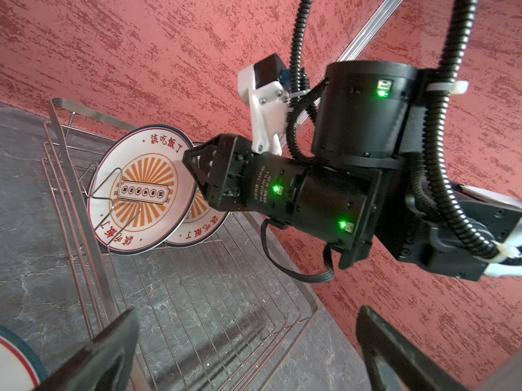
Give the straight-line distance between the round white sunburst plate at 142,188 and the tool tip. A rough figure will do.
11 inches

